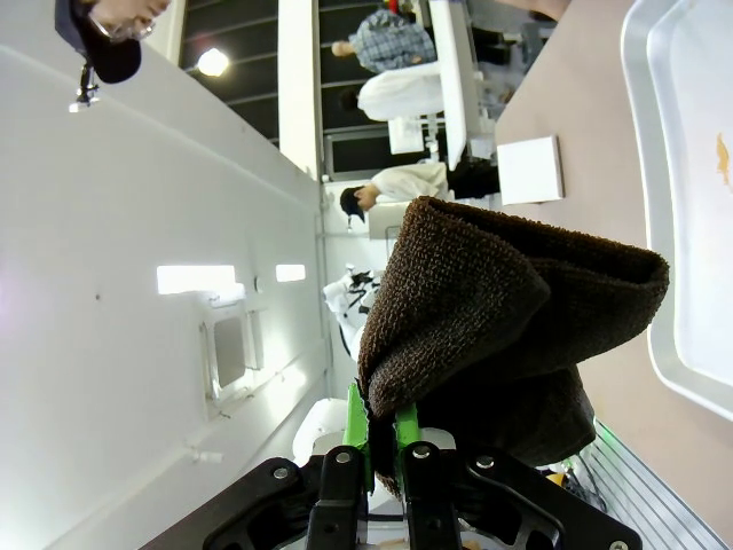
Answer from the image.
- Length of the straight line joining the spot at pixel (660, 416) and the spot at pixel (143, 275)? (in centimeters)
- about 243.9 cm
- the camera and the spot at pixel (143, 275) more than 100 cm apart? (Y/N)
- Y
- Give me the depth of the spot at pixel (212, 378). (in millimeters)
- about 2821 mm
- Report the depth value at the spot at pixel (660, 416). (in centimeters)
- about 35.3 cm
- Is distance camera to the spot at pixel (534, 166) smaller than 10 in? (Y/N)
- N
